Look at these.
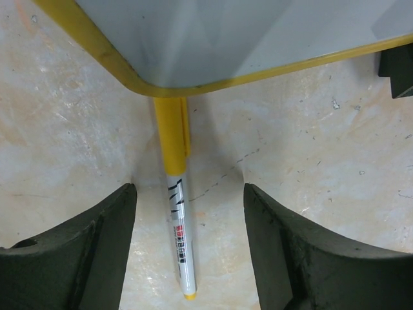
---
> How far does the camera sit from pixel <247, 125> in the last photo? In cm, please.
about 14.1 cm
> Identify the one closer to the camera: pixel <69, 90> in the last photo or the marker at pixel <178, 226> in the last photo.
pixel <69, 90> in the last photo
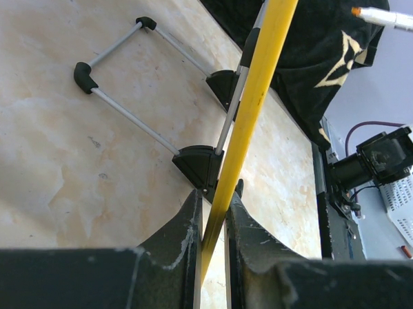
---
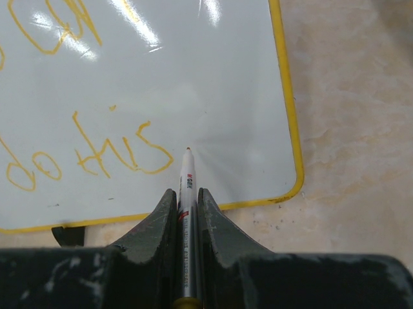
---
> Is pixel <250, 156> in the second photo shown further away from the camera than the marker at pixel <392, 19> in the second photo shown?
yes
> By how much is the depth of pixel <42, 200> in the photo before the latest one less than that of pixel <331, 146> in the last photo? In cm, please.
11.8 cm
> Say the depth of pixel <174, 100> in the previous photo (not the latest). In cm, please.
about 30.9 cm
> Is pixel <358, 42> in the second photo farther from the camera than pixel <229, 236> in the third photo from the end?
yes
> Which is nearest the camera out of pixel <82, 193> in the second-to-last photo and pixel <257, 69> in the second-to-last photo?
pixel <257, 69> in the second-to-last photo
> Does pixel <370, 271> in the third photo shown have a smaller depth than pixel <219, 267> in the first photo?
yes
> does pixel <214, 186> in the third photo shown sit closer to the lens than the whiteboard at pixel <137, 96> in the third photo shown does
no
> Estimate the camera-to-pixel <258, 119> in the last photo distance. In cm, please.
about 20.2 cm
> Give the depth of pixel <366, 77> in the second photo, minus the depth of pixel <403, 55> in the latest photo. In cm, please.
48.4 cm
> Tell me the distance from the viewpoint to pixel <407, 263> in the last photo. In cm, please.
about 22.4 cm
